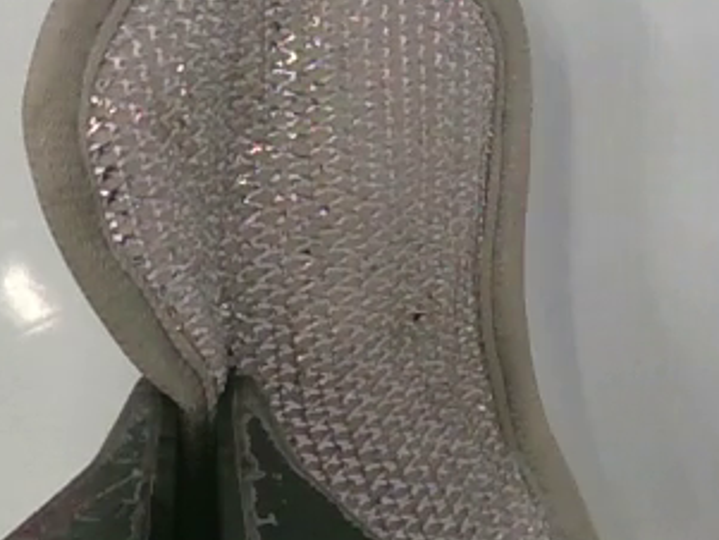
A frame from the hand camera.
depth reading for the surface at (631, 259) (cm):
20.8
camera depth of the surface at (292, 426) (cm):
13.4
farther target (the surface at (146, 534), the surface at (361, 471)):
surface at (361, 471)
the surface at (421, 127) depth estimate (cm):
14.3
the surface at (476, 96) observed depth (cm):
14.6
